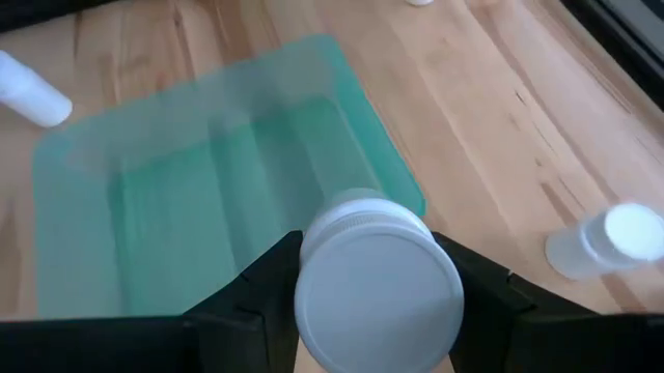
**Let me know the depth of the spot at pixel [168, 101]. Report lengths in meters.**
The camera is separated from the spot at pixel [168, 101] by 0.270 m.

**Estimate the distance between the camera and the spot at pixel [251, 111]. Report lengths in meters.**
The spot at pixel [251, 111] lies at roughly 0.323 m from the camera.

**Is the spot at pixel [530, 137] less than 0.23 m out from the lens? Answer yes or no.**
no

**Which of the spot at pixel [66, 96] and the spot at pixel [337, 322] is at the front, depth-wise?**
Between the spot at pixel [66, 96] and the spot at pixel [337, 322], the one that comes first in depth is the spot at pixel [337, 322].

**I want to know how far the spot at pixel [120, 286] is from the camera. Report lengths in meters.**
Measured from the camera, the spot at pixel [120, 286] is 0.273 m away.

**Along the viewing direction, how far away is the spot at pixel [453, 134] (meters)?**
The camera depth at the spot at pixel [453, 134] is 0.307 m.

